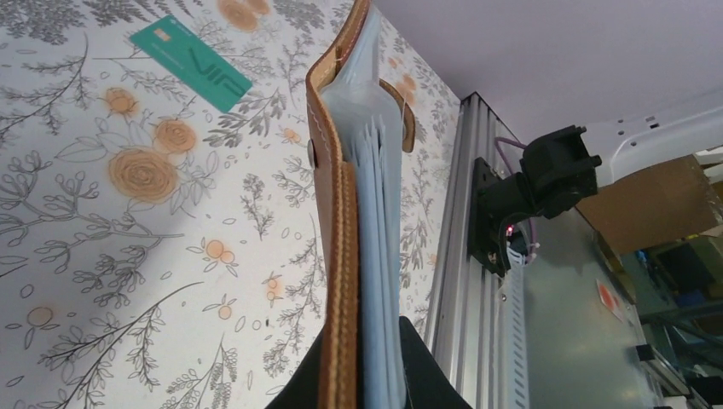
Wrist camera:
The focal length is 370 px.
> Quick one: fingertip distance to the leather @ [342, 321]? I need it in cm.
3.7
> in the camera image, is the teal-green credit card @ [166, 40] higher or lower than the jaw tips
higher
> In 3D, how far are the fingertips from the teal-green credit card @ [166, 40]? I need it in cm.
30.4
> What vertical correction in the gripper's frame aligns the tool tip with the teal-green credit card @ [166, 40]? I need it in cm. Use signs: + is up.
6.6
